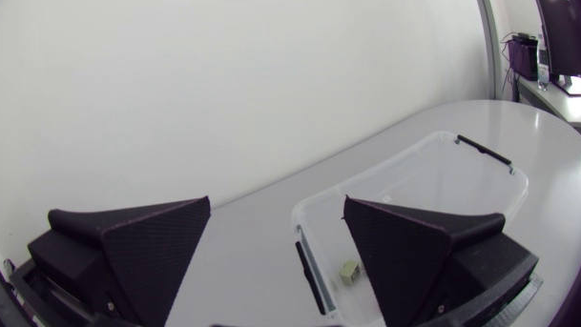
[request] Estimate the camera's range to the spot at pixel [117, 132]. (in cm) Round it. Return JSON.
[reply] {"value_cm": 46}
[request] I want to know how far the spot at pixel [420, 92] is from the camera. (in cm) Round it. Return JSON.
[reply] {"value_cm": 71}
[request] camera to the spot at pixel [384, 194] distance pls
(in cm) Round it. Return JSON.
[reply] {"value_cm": 30}
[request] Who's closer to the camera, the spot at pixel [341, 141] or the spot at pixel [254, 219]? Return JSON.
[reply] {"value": "spot at pixel [254, 219]"}
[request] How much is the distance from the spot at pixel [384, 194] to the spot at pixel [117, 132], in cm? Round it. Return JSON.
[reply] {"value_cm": 66}
